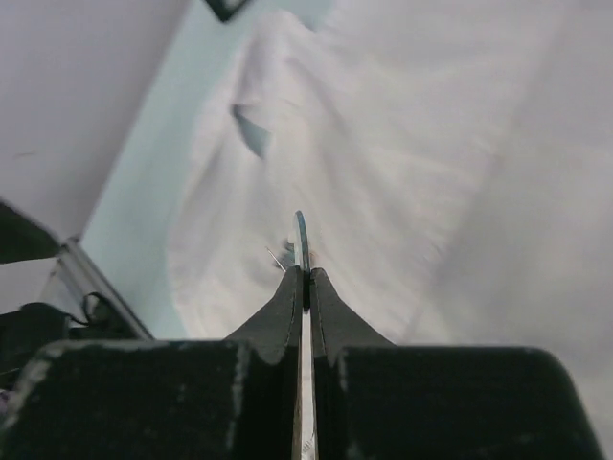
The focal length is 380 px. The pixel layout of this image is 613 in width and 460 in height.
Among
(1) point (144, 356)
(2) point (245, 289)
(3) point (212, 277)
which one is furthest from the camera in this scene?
(3) point (212, 277)

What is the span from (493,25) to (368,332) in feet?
1.072

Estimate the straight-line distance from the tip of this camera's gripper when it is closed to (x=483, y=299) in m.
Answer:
0.167

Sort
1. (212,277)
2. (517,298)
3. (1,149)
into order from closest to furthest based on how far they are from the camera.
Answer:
(517,298), (212,277), (1,149)

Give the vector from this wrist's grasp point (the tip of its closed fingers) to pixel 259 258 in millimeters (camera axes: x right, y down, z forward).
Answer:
(-53, 10, 242)

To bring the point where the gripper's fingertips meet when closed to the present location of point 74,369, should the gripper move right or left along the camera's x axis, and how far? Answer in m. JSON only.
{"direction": "left", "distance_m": 0.020}

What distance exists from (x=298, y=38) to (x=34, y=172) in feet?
1.639

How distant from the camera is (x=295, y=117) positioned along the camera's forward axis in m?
0.385

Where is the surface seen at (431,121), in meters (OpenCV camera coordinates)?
(0.103, -0.095, 0.318)

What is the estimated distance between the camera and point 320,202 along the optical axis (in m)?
0.360

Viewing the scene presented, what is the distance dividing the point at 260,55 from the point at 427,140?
26.0 centimetres

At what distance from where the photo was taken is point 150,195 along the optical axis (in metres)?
0.564

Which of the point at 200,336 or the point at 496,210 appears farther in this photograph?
the point at 200,336

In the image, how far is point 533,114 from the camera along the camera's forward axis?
0.272 metres

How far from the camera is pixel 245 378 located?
0.035m

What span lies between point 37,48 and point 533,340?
0.731 m

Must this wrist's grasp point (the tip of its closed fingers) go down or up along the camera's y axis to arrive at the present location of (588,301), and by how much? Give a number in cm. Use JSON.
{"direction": "down", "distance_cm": 2.4}

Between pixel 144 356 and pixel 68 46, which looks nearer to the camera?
pixel 144 356

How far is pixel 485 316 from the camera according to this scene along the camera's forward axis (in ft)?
0.841

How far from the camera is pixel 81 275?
62.3 cm

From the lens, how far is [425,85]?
1.080 ft

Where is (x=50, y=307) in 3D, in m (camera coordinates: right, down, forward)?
(-0.301, 0.086, 0.428)

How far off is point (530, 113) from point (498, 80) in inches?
1.56

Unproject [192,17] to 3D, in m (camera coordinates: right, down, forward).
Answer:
(-0.202, -0.366, 0.632)

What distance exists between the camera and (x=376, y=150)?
0.342 metres

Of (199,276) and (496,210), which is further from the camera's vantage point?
(199,276)

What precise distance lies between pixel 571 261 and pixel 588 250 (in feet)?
0.037
